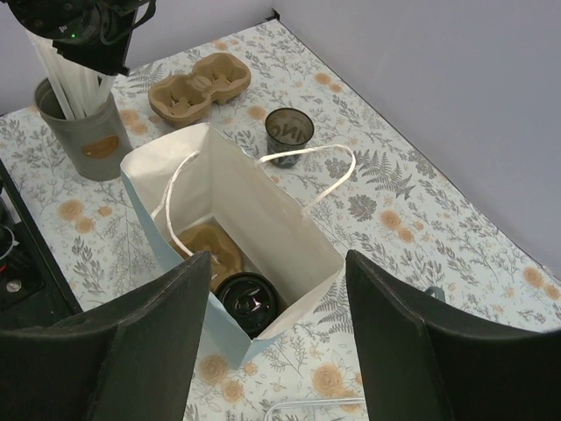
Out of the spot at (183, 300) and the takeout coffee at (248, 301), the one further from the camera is the takeout coffee at (248, 301).
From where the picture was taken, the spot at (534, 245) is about 26.2 in away.
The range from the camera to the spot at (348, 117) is 30.6 in.
